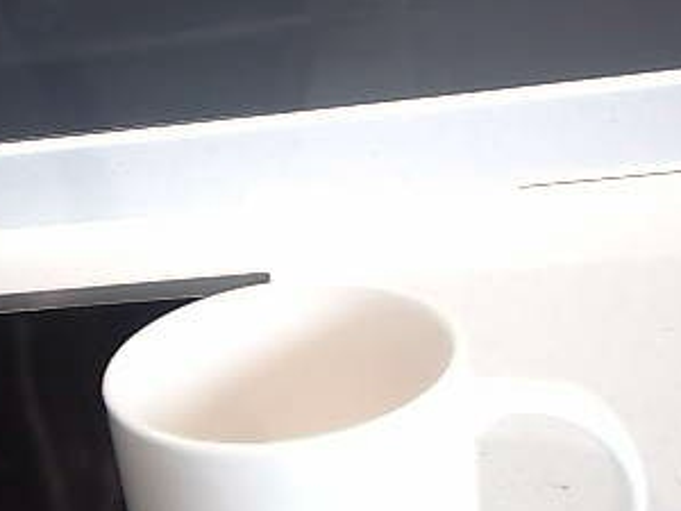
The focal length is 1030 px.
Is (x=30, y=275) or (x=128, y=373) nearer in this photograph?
(x=128, y=373)

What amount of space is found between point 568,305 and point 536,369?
5.9 centimetres

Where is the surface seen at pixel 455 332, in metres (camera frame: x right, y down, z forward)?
(0.026, 0.018, 0.241)

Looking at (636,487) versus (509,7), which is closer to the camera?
(636,487)

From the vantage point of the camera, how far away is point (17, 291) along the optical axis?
539 mm

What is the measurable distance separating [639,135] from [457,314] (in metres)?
0.207

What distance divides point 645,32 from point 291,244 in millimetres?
243

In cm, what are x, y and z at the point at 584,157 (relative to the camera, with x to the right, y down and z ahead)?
(14.1, -5.7, 61.1)

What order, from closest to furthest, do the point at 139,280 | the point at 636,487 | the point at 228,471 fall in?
the point at 228,471, the point at 636,487, the point at 139,280

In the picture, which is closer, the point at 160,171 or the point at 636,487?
the point at 636,487

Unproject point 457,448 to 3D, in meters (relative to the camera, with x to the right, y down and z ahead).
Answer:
(0.025, 0.042, 0.229)

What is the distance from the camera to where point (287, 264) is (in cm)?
54.1

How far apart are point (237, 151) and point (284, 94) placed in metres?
0.048

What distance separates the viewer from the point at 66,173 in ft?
2.047

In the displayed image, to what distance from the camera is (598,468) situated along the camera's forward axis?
34.8cm

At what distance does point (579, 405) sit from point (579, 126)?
391 millimetres

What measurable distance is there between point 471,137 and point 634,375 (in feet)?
0.782

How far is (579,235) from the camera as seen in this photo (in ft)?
1.759

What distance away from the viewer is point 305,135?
61.0 centimetres

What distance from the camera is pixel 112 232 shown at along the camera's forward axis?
0.615m

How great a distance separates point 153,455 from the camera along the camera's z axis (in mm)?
214

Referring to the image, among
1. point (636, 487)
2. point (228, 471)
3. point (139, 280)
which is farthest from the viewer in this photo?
point (139, 280)

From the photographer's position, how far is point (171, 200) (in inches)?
24.70
